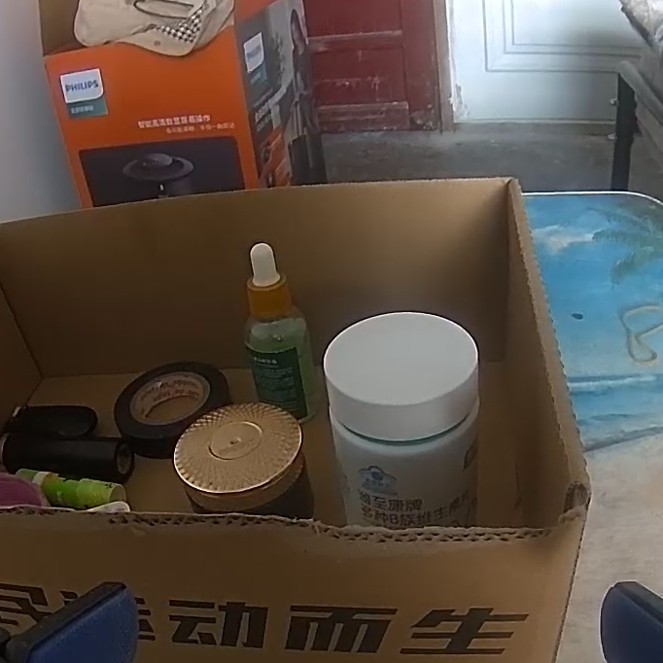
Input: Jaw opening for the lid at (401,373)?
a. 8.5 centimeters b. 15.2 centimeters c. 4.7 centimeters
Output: c
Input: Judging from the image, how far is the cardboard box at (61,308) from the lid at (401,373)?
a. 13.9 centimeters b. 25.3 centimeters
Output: b
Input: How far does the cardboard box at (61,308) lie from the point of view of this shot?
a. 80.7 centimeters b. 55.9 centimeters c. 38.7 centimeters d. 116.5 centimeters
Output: c
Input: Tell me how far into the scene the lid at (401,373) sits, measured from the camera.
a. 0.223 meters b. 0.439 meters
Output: a
